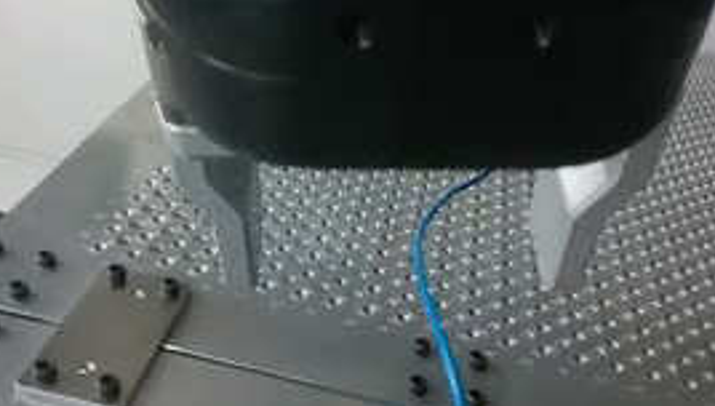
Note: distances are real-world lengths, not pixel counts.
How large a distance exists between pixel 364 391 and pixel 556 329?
5.28 inches

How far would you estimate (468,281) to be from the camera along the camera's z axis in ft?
1.63

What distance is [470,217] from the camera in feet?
1.85

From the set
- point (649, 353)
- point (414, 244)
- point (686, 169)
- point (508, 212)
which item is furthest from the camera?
point (686, 169)

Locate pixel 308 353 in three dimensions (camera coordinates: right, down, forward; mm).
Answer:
(-26, 78, 417)

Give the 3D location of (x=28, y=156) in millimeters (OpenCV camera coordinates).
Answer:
(-727, -103, 1783)

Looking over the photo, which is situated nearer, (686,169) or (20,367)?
(20,367)

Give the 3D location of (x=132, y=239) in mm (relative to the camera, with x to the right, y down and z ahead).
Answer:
(-134, 21, 478)

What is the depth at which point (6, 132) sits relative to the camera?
69.21 inches

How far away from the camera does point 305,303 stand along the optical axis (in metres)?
0.45

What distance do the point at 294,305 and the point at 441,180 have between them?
0.20 metres

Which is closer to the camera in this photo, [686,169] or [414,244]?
[414,244]

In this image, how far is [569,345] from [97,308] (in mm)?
259

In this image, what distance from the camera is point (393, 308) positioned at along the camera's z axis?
46.2 centimetres

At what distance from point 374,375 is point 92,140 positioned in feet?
0.94

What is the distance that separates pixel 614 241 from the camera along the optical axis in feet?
1.87

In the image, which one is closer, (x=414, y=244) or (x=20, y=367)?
(x=20, y=367)

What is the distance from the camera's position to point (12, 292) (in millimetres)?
414

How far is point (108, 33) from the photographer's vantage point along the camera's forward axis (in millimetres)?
1602

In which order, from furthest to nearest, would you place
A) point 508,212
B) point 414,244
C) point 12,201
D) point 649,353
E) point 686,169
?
point 12,201 > point 686,169 > point 508,212 > point 414,244 > point 649,353

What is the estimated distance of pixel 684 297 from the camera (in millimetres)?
521

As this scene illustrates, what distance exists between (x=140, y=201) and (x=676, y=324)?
1.115 feet

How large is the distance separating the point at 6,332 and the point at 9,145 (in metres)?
1.52
